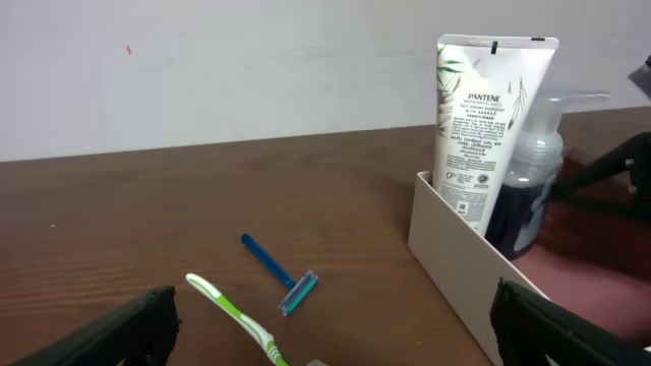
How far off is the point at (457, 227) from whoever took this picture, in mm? 254mm
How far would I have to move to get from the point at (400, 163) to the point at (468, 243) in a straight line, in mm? 288mm
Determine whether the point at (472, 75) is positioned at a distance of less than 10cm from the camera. no
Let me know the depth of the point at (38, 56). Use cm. 48.4cm
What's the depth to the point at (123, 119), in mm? 549mm
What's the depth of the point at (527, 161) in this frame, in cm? 28.0cm
